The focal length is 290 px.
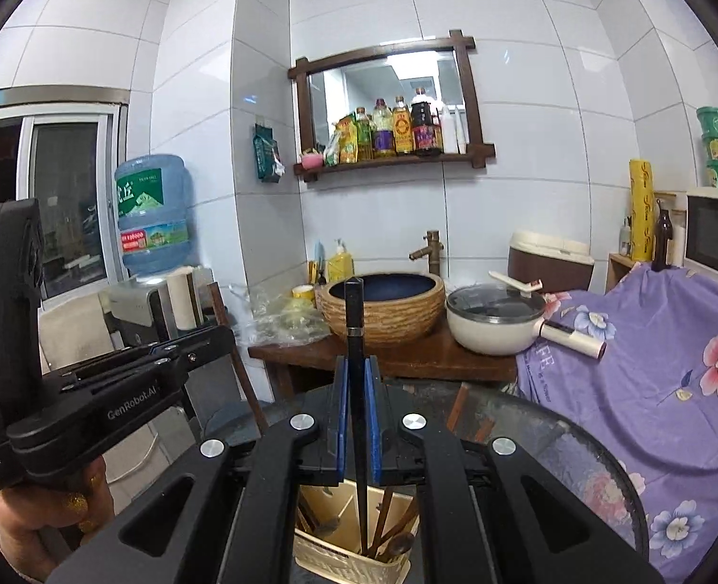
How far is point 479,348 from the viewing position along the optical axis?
0.69 metres

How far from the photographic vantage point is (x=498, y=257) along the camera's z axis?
1.00m

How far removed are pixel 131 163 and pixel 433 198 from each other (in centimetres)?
104.9

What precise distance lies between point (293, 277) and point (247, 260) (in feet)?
0.93

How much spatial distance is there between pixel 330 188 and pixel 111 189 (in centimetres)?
91.3

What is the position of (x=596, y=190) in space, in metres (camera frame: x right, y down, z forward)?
(0.905, -0.382, 0.790)

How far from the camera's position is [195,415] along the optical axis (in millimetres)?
829

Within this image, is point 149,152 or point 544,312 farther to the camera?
point 149,152

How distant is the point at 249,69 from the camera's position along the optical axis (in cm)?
77.5

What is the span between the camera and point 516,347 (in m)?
0.65

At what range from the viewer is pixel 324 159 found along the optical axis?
102.3cm

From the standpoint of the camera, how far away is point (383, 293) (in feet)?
3.40

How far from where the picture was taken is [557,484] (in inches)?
1.84

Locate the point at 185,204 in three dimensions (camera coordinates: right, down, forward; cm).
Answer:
(-61.1, -30.8, 87.0)

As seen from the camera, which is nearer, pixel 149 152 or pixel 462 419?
pixel 462 419

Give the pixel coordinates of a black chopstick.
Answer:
[354, 314]

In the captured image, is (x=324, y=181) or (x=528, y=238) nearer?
(x=528, y=238)

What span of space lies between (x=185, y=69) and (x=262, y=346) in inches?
43.84
